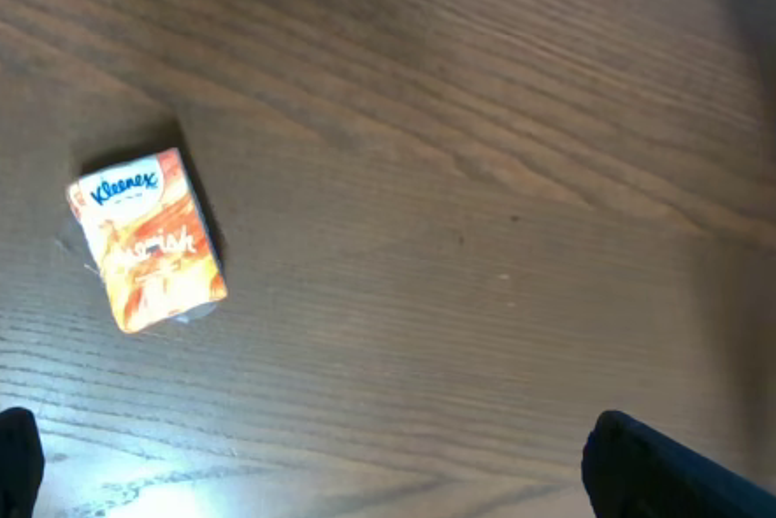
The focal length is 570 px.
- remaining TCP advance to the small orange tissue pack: 16.7 centimetres
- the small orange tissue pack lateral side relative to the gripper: left
